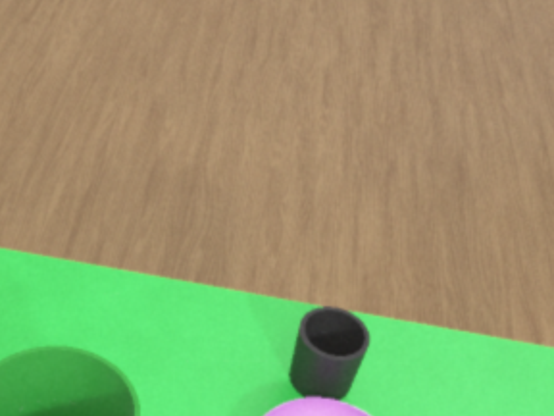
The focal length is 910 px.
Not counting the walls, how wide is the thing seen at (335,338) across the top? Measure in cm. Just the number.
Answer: 4.1
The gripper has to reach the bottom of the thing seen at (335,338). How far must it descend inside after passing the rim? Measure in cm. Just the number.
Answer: 4.6
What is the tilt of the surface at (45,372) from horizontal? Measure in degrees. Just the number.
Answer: 82
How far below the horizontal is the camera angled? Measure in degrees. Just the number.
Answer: 39
